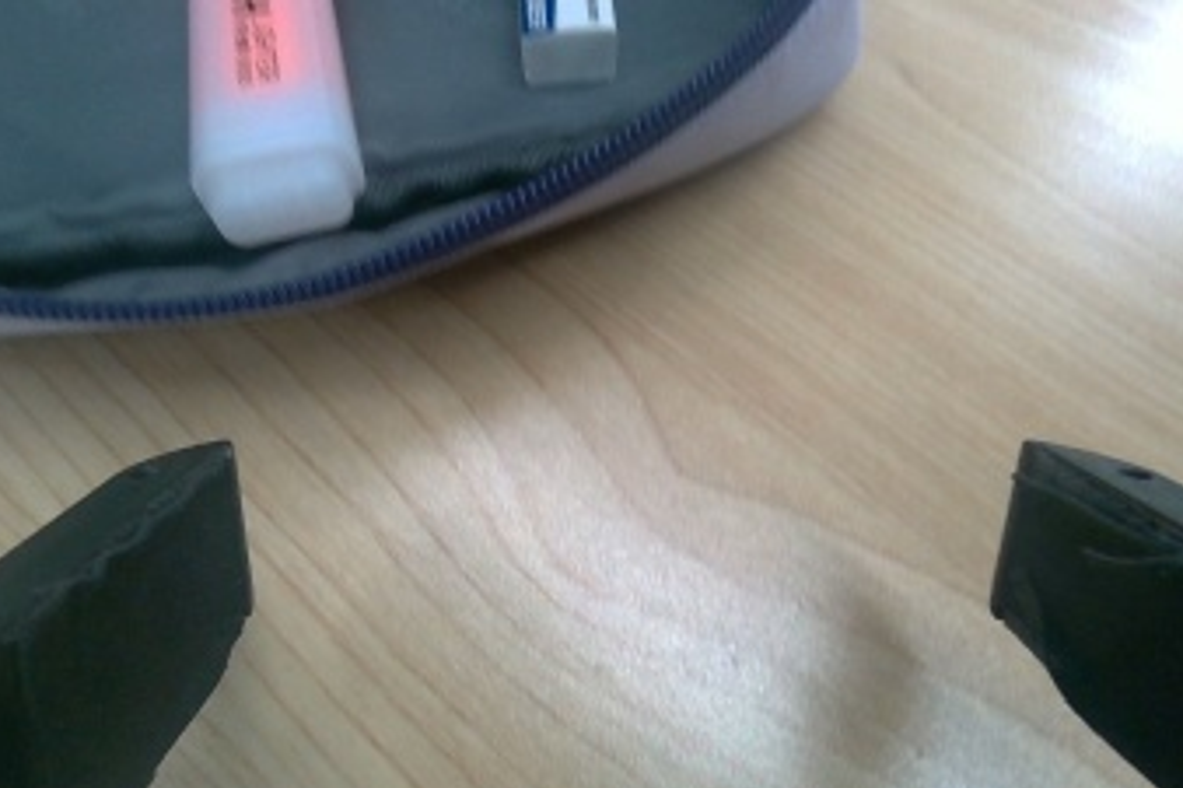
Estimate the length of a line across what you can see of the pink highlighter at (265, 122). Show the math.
True size ≈ 2.5 cm
Edges: (190, 122), (351, 122)
Size in the image = 351 - 190 = 161 px
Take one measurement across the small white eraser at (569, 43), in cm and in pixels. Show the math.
True size ≈ 1.8 cm
Edges: (523, 43), (617, 43)
Size in the image = 617 - 523 = 94 px
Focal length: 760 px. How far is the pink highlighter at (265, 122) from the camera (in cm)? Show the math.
Distance from the camera = focal length * true size / size in the image = 760 * 2.5 / 161 = 11.8 cm
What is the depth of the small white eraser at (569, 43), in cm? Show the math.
Distance from the camera = focal length * true size / size in the image = 760 * 1.8 / 94 = 14.6 cm
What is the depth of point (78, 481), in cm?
11.9
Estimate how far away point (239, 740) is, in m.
0.10
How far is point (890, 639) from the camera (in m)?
0.11
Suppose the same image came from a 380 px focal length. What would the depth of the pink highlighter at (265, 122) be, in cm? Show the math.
Distance from the camera = focal length * true size / size in the image = 380 * 2.5 / 161 = 5.9 cm
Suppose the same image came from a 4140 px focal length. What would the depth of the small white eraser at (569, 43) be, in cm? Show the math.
Distance from the camera = focal length * true size / size in the image = 4140 * 1.8 / 94 = 79.3 cm
